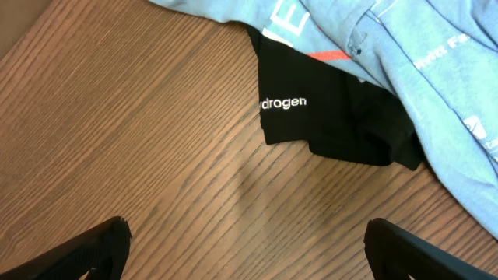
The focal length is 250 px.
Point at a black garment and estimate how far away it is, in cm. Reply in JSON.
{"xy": [346, 116], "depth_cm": 21.2}
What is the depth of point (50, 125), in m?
0.278
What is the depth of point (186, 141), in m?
0.248
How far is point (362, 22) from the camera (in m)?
0.196
